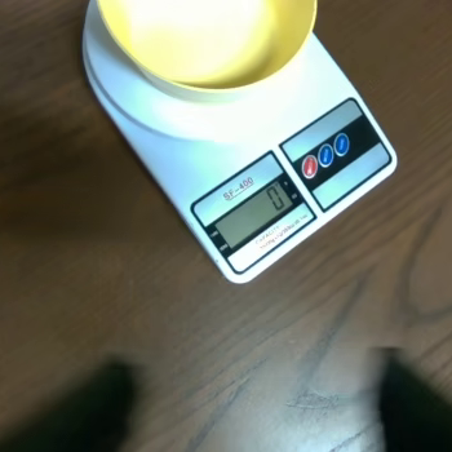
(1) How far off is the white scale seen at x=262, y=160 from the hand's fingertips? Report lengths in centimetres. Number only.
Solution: 20.2
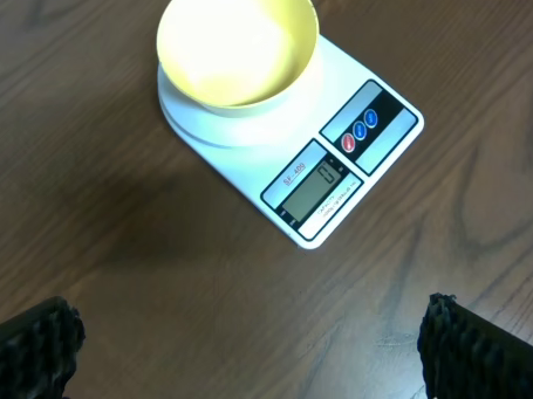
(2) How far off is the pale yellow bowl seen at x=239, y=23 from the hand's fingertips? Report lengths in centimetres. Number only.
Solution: 28.3
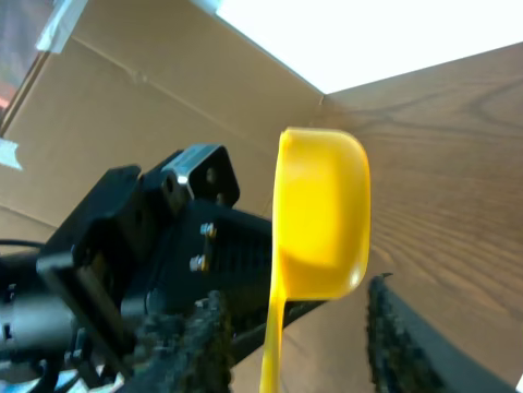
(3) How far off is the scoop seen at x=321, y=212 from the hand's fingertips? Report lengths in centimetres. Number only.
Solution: 3.5
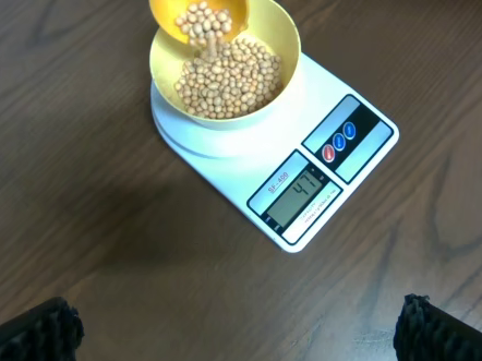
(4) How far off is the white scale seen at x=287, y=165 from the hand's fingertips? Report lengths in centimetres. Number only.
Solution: 23.1
